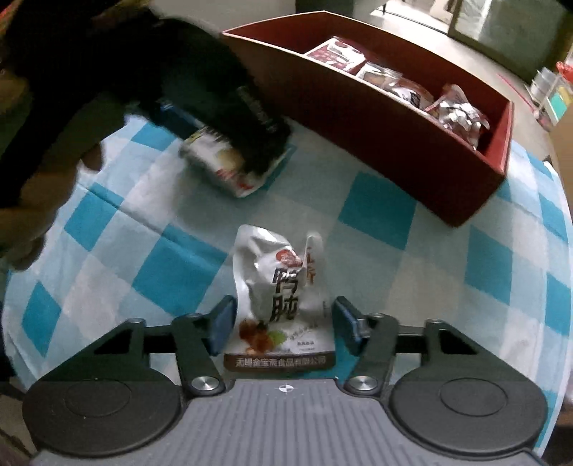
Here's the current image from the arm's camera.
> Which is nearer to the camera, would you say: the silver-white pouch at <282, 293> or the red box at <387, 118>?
The silver-white pouch is the nearer one.
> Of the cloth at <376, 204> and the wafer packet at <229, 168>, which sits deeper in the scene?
My answer is the cloth.
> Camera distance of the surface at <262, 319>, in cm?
Roughly 12.8 cm.
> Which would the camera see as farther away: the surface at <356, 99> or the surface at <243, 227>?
Farther: the surface at <356, 99>
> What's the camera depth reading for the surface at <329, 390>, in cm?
Maybe 5.6 cm.
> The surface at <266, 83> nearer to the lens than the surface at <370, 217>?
No
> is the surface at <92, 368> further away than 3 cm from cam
Yes
